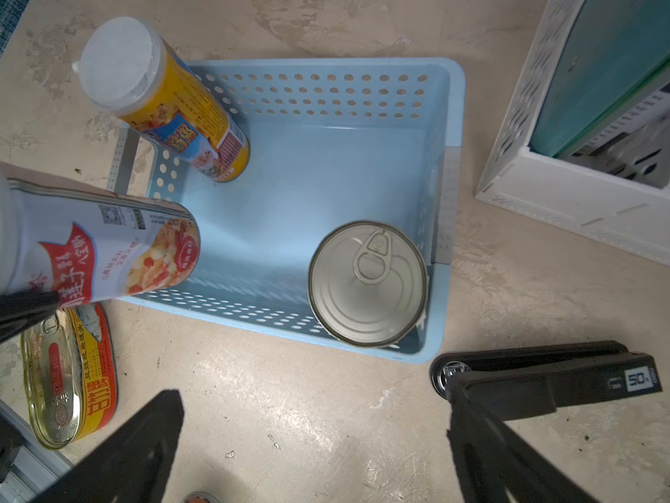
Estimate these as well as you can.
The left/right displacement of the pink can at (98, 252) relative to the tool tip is 116 millimeters to the left.
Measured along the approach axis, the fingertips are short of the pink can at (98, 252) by 70 millimeters.
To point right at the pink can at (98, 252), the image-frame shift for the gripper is up.
